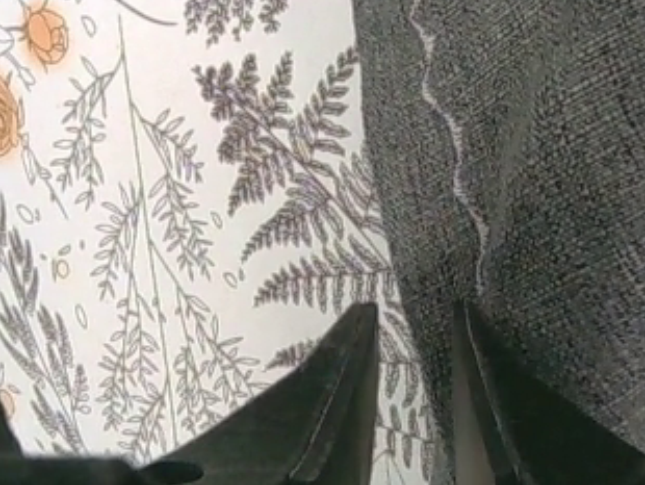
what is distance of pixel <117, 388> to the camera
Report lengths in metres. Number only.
0.27

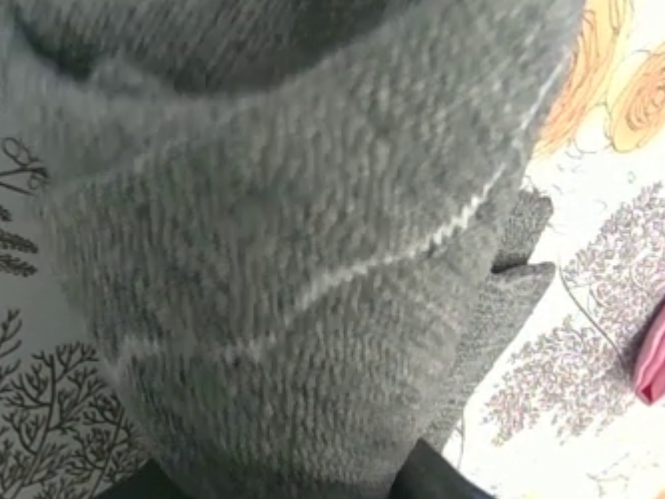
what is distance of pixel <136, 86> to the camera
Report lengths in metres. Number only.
0.08

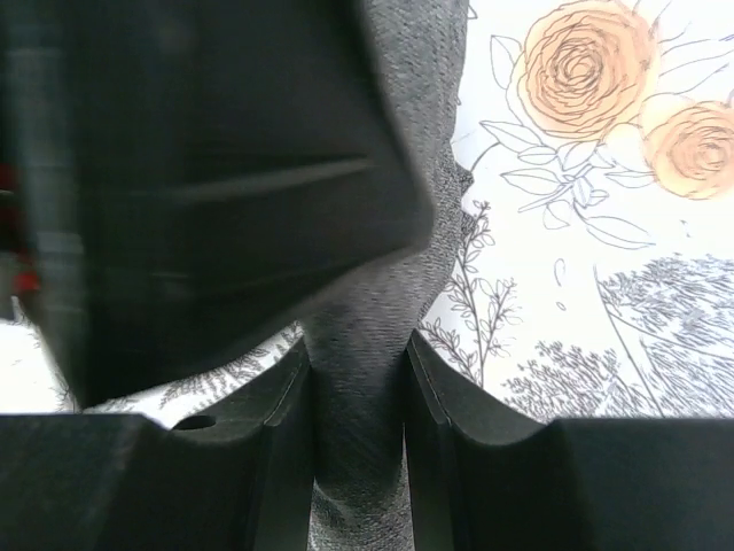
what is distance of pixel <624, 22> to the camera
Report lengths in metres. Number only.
0.13

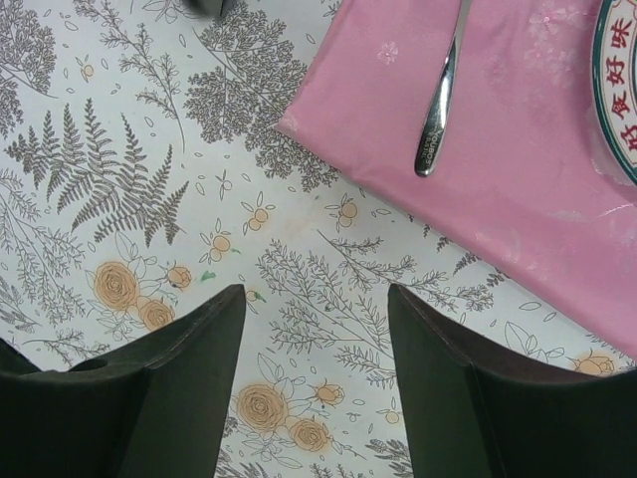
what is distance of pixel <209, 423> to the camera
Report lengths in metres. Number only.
0.10

